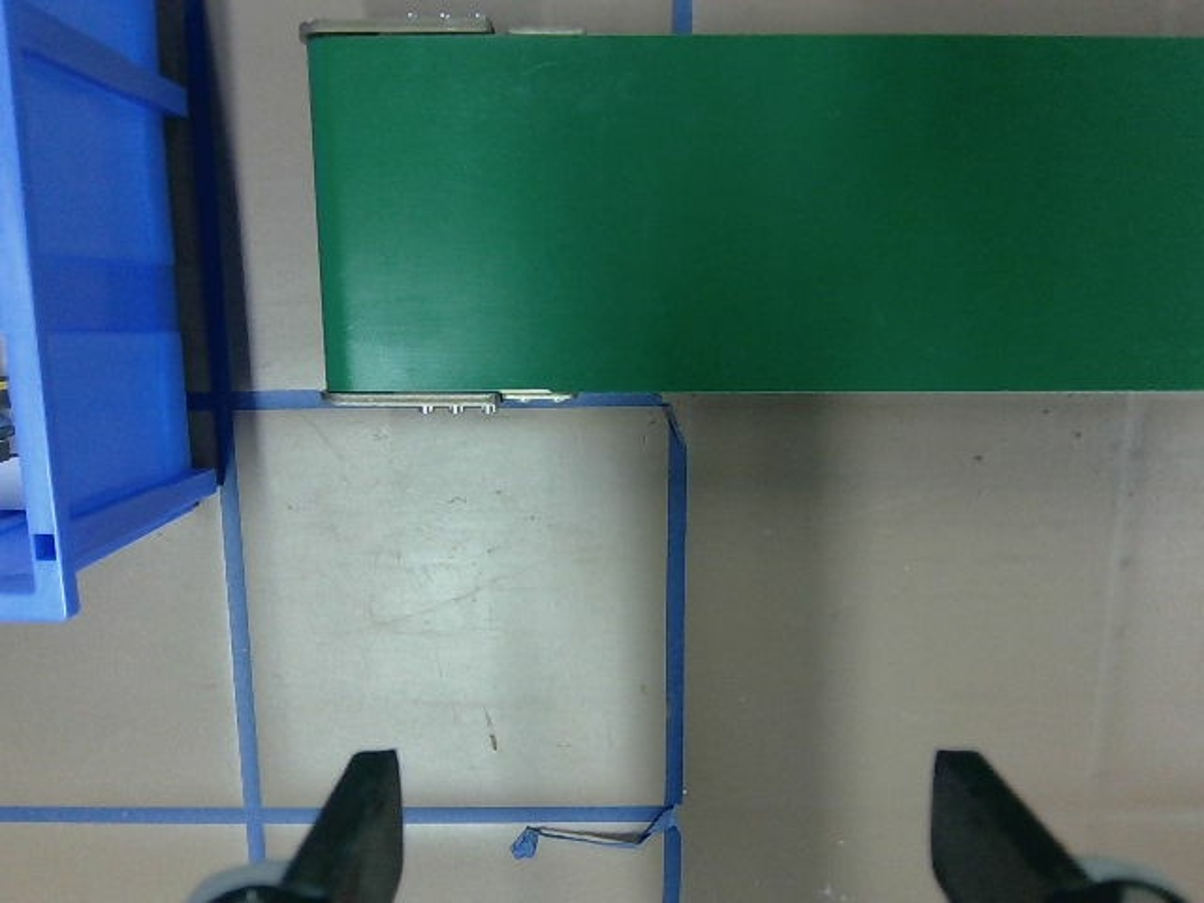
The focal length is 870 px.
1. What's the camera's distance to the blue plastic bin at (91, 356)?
36.9 cm
